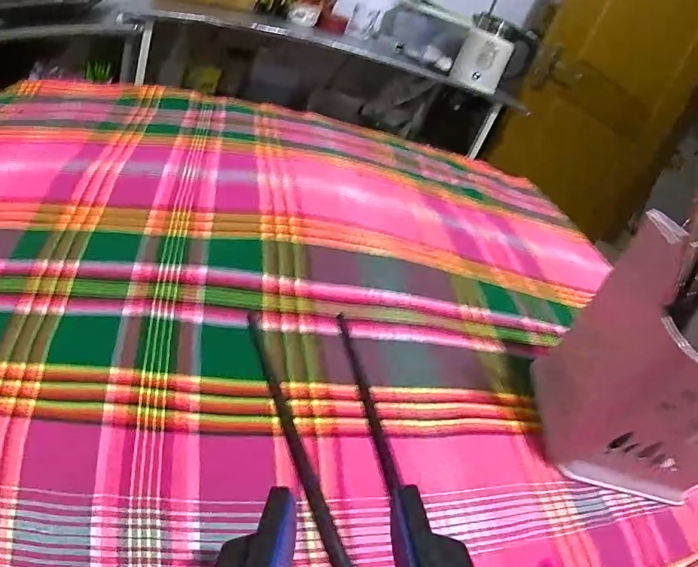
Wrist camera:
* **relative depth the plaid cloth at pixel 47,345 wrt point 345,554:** 2.9 centimetres
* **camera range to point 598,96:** 143.8 centimetres
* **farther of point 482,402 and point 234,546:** Point 482,402
